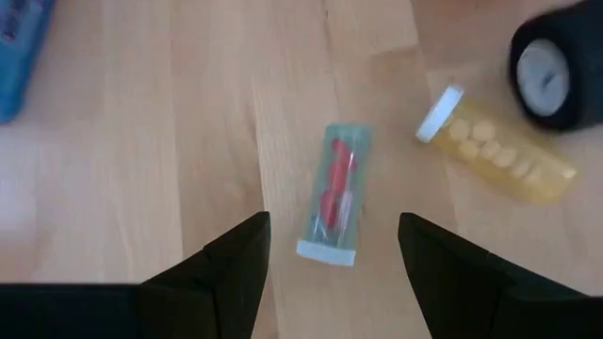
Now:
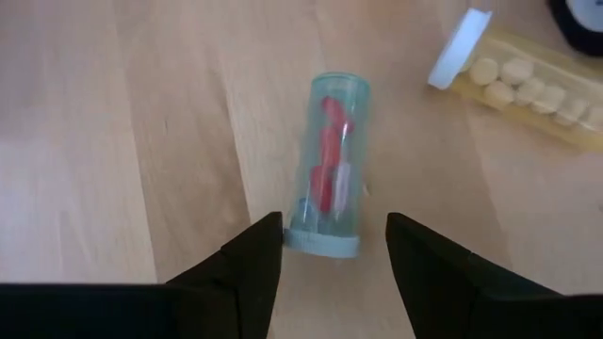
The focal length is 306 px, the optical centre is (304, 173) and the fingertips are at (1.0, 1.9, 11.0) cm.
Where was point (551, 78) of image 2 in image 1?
[506, 142]
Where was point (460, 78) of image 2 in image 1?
[440, 134]
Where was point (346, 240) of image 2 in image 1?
[345, 252]
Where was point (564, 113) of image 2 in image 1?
[515, 169]
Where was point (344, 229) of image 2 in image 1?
[344, 243]
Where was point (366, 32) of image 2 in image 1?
[371, 91]
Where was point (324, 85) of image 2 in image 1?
[336, 130]
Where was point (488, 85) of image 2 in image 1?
[461, 141]
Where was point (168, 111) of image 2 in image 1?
[206, 134]
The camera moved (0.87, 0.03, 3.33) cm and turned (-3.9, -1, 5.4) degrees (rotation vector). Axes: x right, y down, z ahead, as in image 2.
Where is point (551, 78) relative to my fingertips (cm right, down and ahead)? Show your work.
Match in image 1: (506, 142)
Lens distortion: small
Corrected for the turn = (506, 142) rotated by (3.9, 1, -5.4) degrees = (511, 101)
Shift in x = 511 - 551 = -40 px
Pixels from centre = 511 - 304 = 207 px
Depth = (focal length · move right - pixels from centre · move ahead) / shift = (306 · 0.87 - 207 · 3.33) / (-40) = (266.22 - 689.31) / (-40) = -423.09 / (-40) = 10.6 cm
Right of the camera = (x - centre x) · depth / focal length = (551 - 304) · 10.6 / 306 = 8.6 cm
Down from the camera = (y - centre y) · depth / focal length = (78 - 173) · 10.6 / 306 = -3.3 cm
From the fingertips = (right, down, depth) - fingertips = (8.6, -3.3, 10.6) - (1.0, 1.9, 11.0) = (7.6, -5.2, -0.4) cm
Between the fingers? no
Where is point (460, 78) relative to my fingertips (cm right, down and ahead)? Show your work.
Match in image 1: (440, 134)
Lens distortion: small
Corrected for the turn = (440, 134) rotated by (3.9, 1, -5.4) degrees = (443, 99)
Shift in y = 99 - 78 = 21 px
Pixels from centre = 99 - 173 = -74 px
Depth = (focal length · move down - pixels from centre · move ahead) / shift = (306 · 0.03 - (-74) · 3.33) / 21 = (9.18 - (-246.42)) / 21 = 255.6 / 21 = 12.2 cm
Right of the camera = (x - centre x) · depth / focal length = (460 - 304) · 12.2 / 306 = 6.2 cm
Down from the camera = (y - centre y) · depth / focal length = (78 - 173) · 12.2 / 306 = -3.8 cm
From the fingertips = (right, down, depth) - fingertips = (6.2, -3.8, 12.2) - (1.0, 1.9, 11.0) = (5.2, -5.7, 1.2) cm
Between the fingers? no
